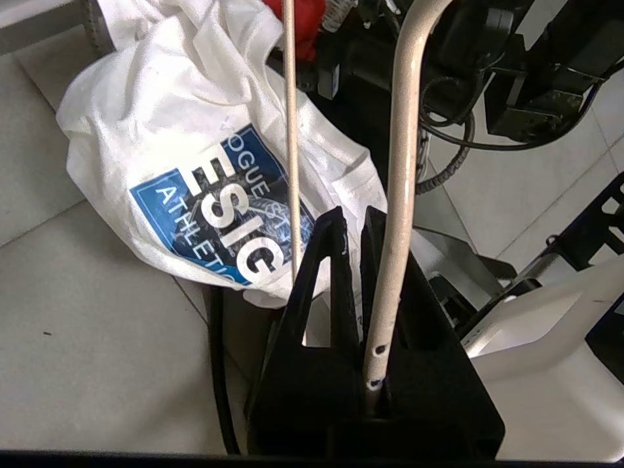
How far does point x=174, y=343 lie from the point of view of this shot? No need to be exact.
77 centimetres

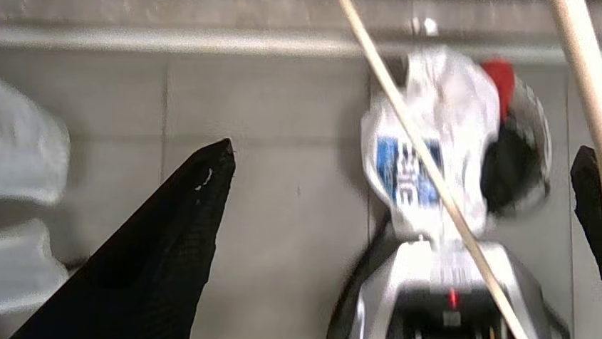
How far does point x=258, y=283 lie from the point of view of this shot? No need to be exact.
138 centimetres

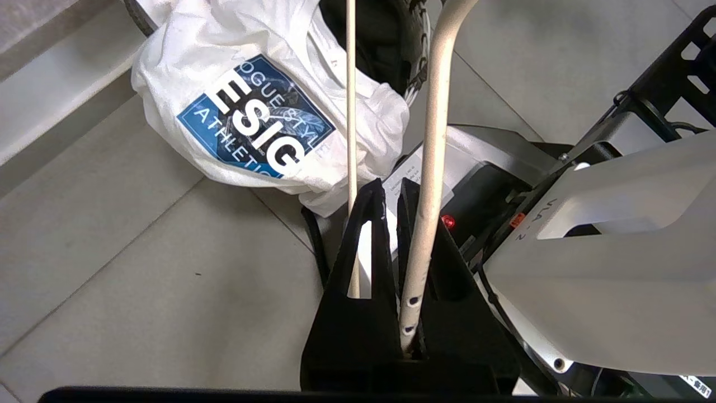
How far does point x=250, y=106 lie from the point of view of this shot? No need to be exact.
46 centimetres

